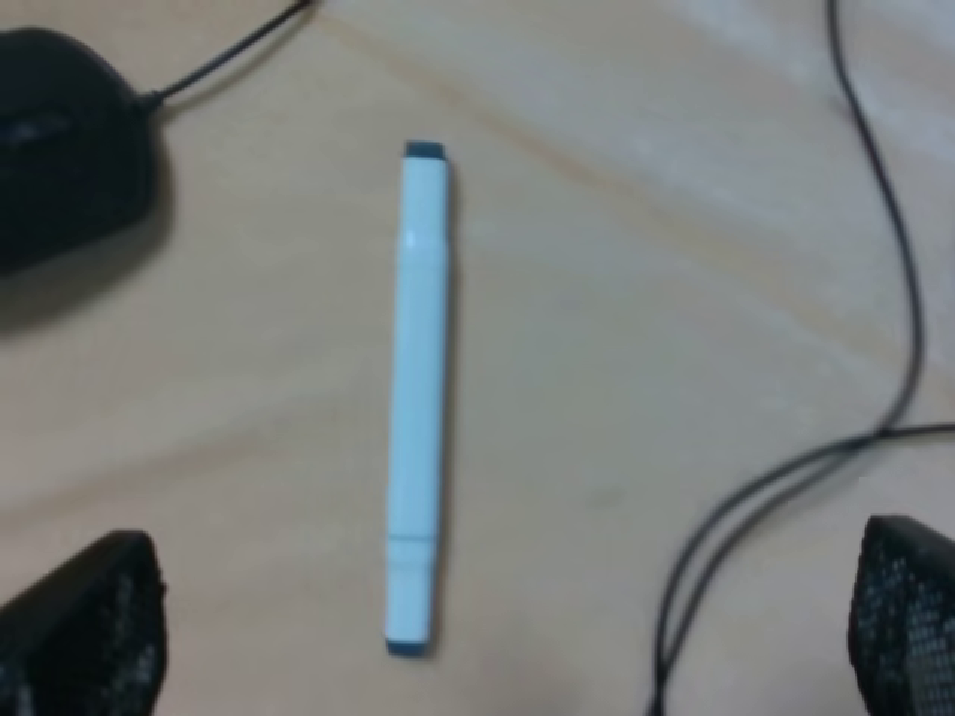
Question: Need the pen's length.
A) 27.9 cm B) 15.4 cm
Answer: B) 15.4 cm

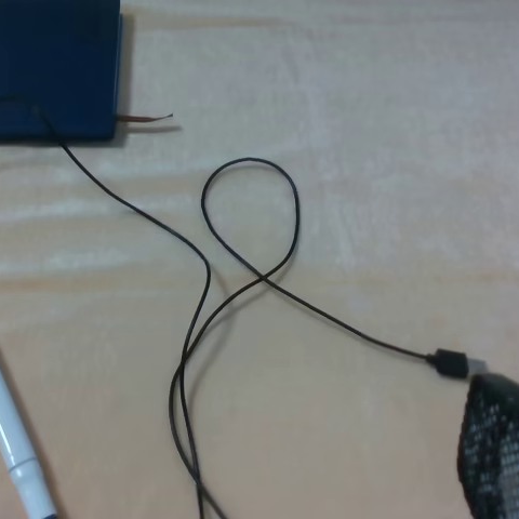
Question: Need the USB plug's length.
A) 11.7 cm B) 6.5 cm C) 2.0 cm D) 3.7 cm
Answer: D) 3.7 cm

